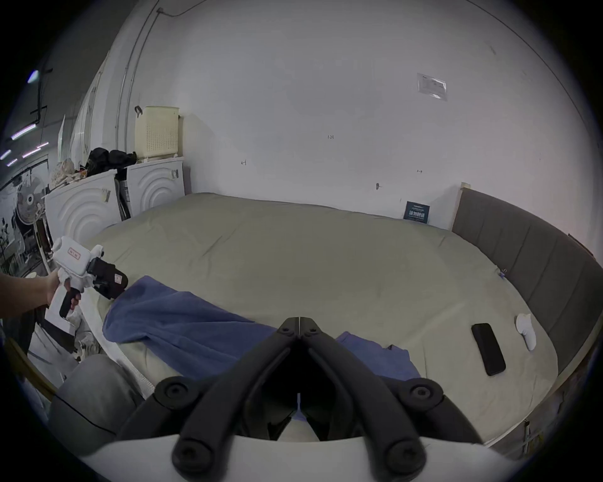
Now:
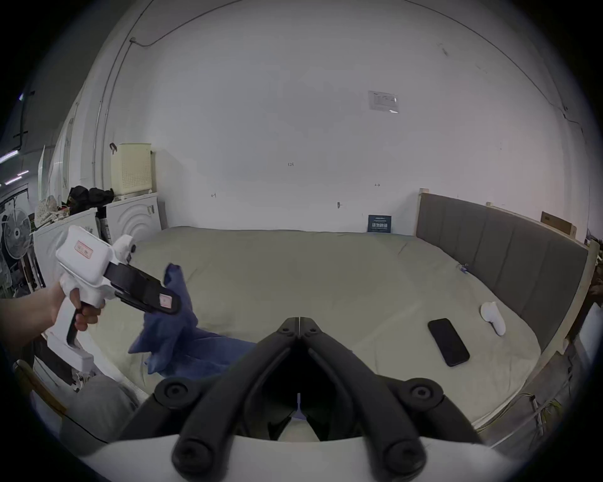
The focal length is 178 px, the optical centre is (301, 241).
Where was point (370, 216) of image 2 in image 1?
[408, 203]
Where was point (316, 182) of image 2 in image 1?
[356, 159]
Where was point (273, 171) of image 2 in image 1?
[310, 142]
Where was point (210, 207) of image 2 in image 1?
[239, 175]
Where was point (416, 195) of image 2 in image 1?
[457, 189]
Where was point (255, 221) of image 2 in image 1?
[286, 193]
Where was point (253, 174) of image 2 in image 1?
[288, 144]
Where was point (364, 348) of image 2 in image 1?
[412, 347]
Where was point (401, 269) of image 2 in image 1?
[442, 264]
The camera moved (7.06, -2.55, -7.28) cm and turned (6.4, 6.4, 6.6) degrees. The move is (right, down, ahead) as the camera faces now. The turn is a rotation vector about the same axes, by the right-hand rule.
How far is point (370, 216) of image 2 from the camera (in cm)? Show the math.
Same point in image 1: (408, 203)
Lens distortion: too large to triangulate
Depth by eye: about 121.3 cm
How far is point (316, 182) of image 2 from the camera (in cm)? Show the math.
Same point in image 1: (356, 159)
Lens distortion: too large to triangulate
Depth by eye: about 118.8 cm
